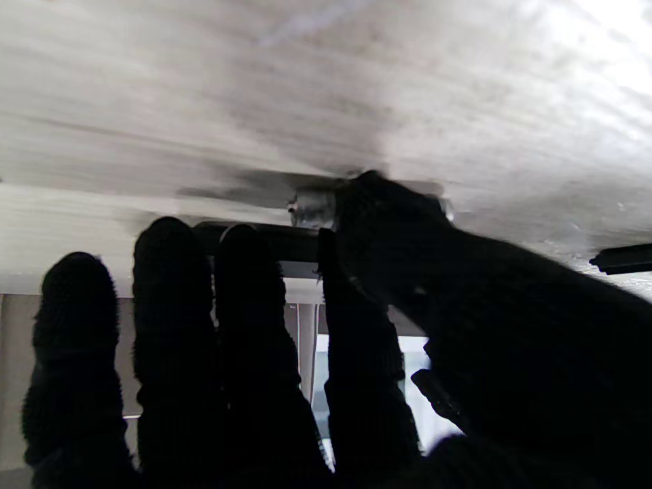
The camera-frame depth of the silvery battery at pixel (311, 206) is 9.3 centimeters.
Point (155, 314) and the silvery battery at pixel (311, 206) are 4.6 centimeters apart.
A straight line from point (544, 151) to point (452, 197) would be 2.8 centimeters long.
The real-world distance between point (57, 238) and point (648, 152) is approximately 18.8 centimeters.
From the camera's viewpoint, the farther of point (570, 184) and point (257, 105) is point (570, 184).
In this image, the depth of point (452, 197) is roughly 10.8 centimeters.
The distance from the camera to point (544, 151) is 8.2 centimeters.
